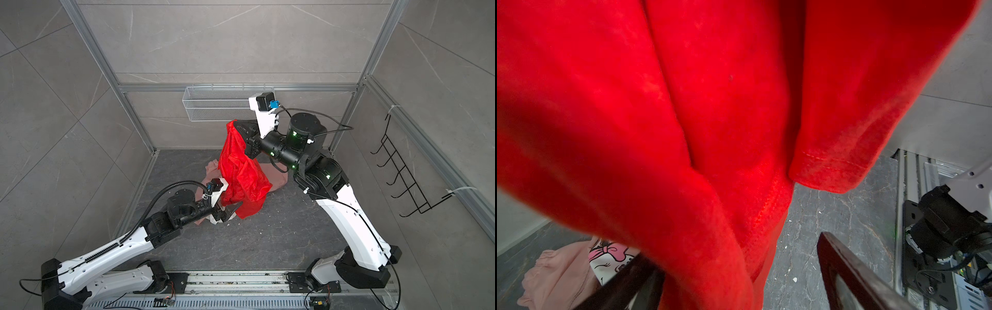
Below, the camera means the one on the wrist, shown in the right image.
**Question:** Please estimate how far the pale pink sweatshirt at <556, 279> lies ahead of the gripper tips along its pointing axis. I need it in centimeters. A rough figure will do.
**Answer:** Approximately 12 centimeters

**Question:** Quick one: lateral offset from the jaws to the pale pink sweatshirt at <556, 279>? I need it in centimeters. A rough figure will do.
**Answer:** Left 34 centimeters

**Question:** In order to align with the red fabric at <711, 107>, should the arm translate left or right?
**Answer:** Left

